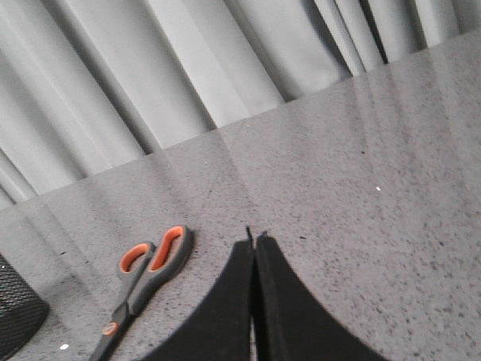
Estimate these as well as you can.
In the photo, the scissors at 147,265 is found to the left of the gripper.
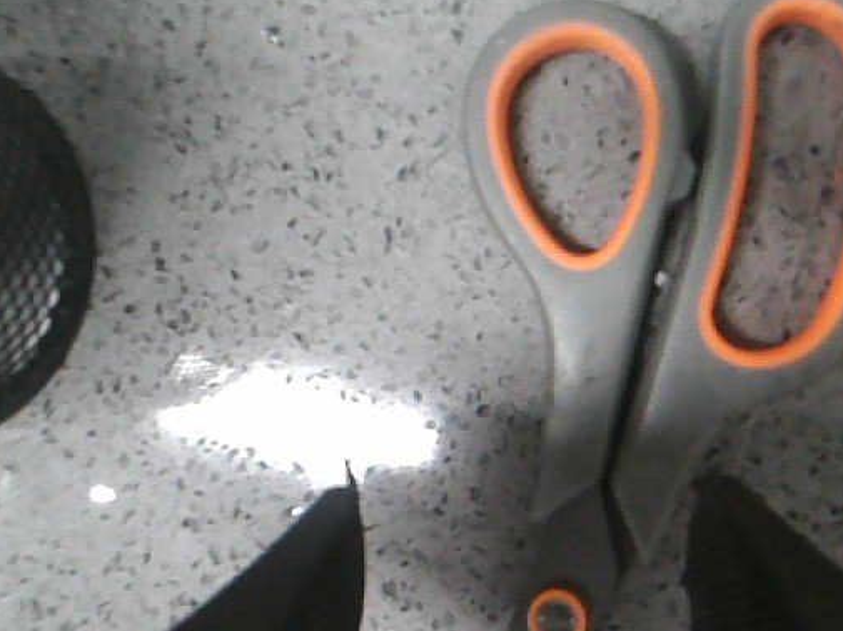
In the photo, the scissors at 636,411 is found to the right of the gripper.
